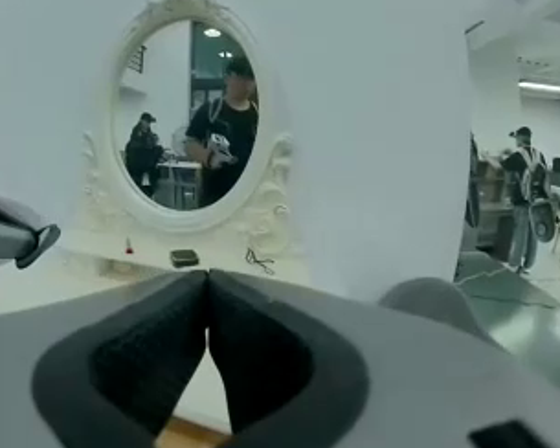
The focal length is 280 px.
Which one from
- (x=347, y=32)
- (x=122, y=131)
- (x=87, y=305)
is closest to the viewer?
(x=87, y=305)

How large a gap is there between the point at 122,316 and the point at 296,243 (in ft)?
2.32

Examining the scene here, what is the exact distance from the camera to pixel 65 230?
28.87 inches

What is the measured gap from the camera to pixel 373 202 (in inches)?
29.95

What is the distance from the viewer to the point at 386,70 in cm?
65.8

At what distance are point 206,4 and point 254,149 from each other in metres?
0.42

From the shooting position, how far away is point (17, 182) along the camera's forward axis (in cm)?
76.1

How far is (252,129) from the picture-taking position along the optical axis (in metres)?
0.71

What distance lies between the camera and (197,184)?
76.2 centimetres

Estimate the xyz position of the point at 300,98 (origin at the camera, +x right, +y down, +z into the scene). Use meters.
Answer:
(0.063, -0.317, 0.674)

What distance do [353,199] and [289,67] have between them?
38.7 centimetres

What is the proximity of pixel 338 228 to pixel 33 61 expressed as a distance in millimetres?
1180

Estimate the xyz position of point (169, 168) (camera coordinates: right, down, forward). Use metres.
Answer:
(-0.316, -0.153, 0.751)

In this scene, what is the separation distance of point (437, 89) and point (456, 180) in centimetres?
25.4

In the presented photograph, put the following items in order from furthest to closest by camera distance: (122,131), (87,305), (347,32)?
(122,131) > (347,32) > (87,305)

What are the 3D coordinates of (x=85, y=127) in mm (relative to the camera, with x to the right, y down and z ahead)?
(-604, -275, 690)

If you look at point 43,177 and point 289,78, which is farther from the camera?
point 43,177

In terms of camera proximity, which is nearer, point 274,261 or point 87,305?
point 87,305

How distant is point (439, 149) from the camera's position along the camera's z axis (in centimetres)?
72.5

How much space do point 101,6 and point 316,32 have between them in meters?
0.69

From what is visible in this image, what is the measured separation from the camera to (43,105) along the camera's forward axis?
671 millimetres

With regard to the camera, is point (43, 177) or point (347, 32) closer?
point (347, 32)

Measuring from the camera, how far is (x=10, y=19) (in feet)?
1.85
